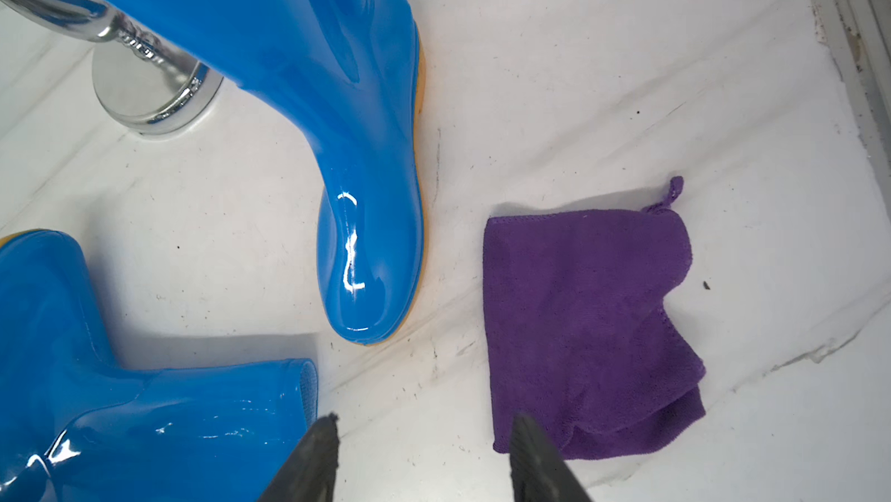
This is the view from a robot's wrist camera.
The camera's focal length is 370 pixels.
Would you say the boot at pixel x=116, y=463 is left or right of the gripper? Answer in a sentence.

In this image, the boot at pixel x=116, y=463 sits on the gripper's left.

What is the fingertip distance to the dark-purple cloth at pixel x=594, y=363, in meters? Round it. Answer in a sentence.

The straight-line distance between the gripper tips and the dark-purple cloth at pixel x=594, y=363 is 0.17 m.

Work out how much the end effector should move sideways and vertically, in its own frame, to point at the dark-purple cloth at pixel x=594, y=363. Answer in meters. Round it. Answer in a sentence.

The gripper should go 0.10 m to the right and 0.09 m down.

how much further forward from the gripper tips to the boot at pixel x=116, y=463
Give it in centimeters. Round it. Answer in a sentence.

Ignoring sideways offset, the boot at pixel x=116, y=463 is ahead of the fingertips along the approach axis by 12 cm.

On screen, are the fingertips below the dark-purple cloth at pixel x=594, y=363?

Yes.

